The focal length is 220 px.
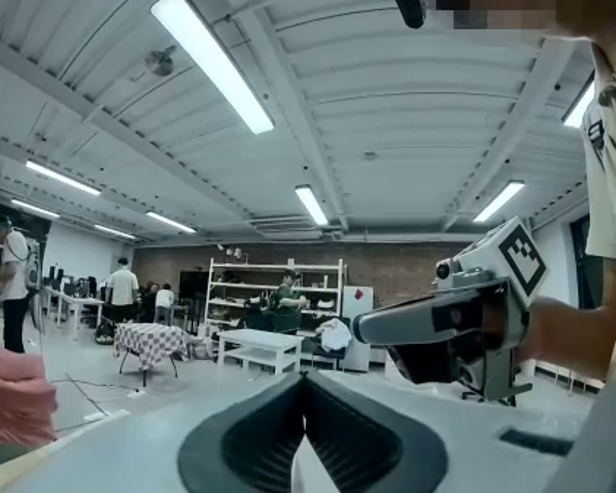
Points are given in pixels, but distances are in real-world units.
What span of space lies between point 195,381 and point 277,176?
3049 millimetres

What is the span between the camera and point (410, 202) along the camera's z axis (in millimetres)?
3503

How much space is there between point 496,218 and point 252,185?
4.404m

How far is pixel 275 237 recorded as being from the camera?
15.550 feet

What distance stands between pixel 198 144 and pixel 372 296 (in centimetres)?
352.5

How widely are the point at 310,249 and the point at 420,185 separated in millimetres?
2461

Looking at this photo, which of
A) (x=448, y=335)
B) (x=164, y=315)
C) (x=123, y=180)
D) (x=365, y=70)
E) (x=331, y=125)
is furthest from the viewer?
(x=164, y=315)

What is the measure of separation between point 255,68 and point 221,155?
1.368 m

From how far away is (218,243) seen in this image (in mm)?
4809

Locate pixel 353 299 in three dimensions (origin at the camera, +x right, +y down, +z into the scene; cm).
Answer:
(81.7, 93.8, 384.8)

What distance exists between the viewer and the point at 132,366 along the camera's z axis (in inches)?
92.20

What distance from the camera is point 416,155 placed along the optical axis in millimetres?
2384

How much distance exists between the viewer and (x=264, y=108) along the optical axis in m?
1.510

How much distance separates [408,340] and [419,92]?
2.158 m

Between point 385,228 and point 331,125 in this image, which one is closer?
point 331,125

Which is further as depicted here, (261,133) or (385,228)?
(385,228)

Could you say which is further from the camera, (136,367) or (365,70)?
(136,367)

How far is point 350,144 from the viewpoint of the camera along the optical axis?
232.4cm

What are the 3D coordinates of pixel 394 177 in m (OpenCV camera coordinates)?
(1.173, -0.945, 2.880)

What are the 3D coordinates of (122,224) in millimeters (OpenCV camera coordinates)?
(-4543, -617, 4444)

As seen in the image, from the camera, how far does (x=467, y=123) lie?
177.4 cm

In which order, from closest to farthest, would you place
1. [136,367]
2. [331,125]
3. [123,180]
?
[331,125]
[136,367]
[123,180]

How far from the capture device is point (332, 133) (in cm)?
220.0
